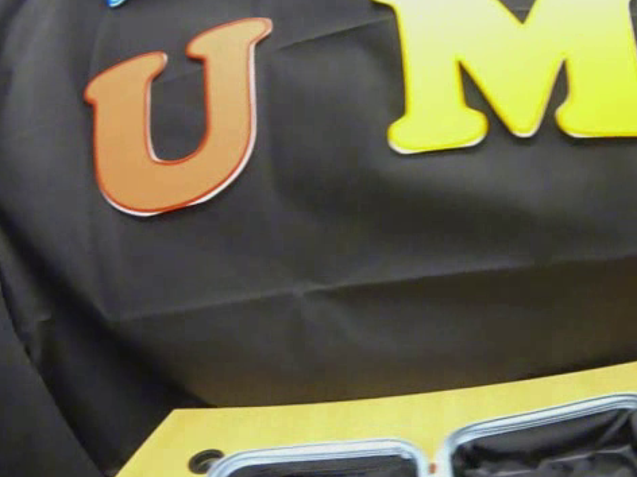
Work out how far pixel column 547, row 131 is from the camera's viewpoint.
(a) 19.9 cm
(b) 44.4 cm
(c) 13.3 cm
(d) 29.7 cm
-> (b)
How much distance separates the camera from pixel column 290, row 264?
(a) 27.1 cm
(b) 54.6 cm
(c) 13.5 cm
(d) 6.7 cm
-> (b)
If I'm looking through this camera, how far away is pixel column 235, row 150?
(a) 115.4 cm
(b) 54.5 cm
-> (b)
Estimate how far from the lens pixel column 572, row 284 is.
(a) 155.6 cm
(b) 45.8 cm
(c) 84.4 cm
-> (b)
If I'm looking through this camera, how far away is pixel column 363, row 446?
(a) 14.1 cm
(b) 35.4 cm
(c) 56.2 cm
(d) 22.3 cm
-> (b)
